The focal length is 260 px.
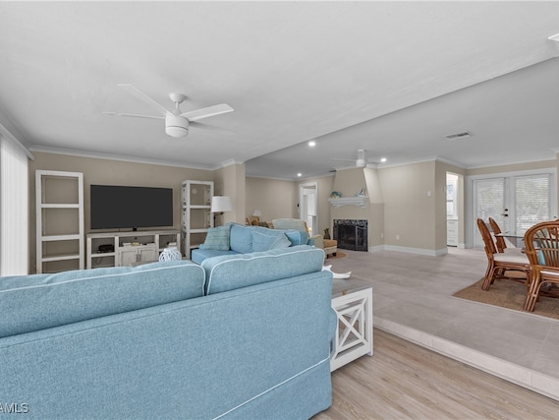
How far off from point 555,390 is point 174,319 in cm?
232

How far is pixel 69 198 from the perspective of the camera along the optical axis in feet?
15.8

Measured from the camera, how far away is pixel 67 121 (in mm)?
3322

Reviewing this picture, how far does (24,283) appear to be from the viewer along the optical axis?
0.86 metres

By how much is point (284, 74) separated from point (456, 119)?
9.04 feet

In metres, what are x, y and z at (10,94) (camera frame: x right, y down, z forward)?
(-2.63, -1.12, 2.54)

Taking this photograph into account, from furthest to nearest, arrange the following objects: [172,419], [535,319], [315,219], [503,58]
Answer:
[315,219] → [535,319] → [503,58] → [172,419]

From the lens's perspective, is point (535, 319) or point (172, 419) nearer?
point (172, 419)

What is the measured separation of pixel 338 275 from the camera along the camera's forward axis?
93.4 inches

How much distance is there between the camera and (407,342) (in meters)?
2.34

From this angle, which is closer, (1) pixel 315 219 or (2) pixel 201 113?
(2) pixel 201 113

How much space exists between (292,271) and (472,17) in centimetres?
183

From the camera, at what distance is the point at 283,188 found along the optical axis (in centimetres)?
972

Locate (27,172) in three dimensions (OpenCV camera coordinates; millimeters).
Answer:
(-4145, -613, 4287)

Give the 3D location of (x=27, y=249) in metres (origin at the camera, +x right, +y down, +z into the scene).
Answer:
(-3.95, 0.62, 4.09)

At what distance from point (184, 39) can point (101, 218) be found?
446cm

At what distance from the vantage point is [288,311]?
133 centimetres

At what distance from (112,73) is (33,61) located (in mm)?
526

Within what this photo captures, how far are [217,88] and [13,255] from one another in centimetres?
364

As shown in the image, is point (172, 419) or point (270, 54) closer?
point (172, 419)

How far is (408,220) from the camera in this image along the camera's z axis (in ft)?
22.5

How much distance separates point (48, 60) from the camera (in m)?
1.99

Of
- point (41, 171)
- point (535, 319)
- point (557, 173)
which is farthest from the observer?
point (557, 173)
